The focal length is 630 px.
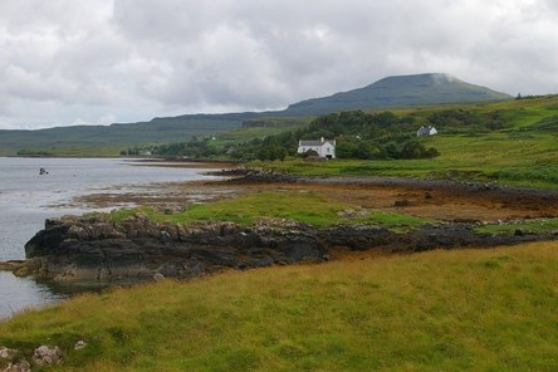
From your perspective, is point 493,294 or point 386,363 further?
point 493,294

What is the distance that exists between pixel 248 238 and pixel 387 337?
29.9 m

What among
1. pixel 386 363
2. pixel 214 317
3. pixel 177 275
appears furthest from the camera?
pixel 177 275

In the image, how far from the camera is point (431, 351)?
2041cm

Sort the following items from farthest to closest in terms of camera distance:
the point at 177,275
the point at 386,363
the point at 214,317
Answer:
the point at 177,275 → the point at 214,317 → the point at 386,363

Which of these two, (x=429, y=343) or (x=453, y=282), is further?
(x=453, y=282)

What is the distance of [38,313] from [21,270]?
2694 centimetres

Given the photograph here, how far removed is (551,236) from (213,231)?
1046 inches

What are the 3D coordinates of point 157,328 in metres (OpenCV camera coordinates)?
(-4.43, 5.23, 23.24)

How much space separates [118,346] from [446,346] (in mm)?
11234

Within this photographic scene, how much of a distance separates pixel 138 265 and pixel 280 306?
2544 centimetres

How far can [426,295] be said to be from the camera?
25063 mm

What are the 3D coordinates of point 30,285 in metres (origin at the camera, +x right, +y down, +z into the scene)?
(-18.17, 7.33, 46.73)

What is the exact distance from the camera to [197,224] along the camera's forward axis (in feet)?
176

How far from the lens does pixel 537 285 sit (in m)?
25.6

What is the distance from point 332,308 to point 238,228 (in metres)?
29.3

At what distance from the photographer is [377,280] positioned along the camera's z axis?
2740 cm

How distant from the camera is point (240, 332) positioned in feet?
72.5

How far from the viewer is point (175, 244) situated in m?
49.6

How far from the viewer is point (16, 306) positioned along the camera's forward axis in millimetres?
40943

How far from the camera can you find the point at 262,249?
4910cm

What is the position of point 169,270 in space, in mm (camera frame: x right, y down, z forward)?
(-7883, 6097, 45485)

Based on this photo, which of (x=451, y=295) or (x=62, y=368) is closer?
(x=62, y=368)
